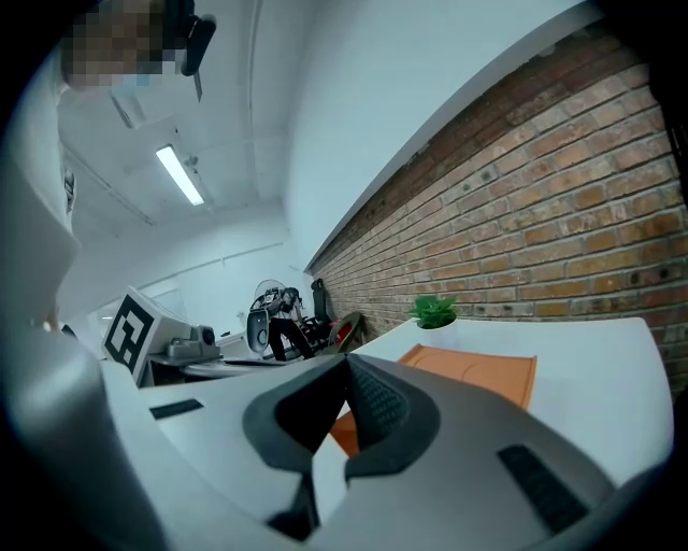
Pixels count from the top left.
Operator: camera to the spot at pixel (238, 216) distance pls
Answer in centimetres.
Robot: Somewhere near 284.0cm.
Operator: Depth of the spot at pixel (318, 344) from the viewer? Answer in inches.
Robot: Its depth is about 94.7in.
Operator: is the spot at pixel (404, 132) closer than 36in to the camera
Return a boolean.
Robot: True
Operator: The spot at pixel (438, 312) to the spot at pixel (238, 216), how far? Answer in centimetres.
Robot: They're about 368.4cm apart.
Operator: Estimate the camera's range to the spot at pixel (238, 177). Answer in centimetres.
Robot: Close to 219.4cm.
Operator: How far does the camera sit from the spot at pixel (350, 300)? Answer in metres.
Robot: Roughly 1.741m from the viewpoint.
